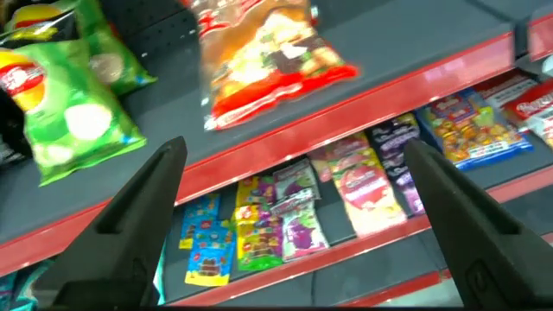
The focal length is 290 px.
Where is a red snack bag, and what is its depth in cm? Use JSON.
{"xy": [269, 60], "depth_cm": 30.9}
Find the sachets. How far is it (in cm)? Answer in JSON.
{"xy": [294, 225], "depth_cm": 66.2}
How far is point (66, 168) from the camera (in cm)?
38.8
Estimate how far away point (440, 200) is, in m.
0.10
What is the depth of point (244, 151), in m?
0.32
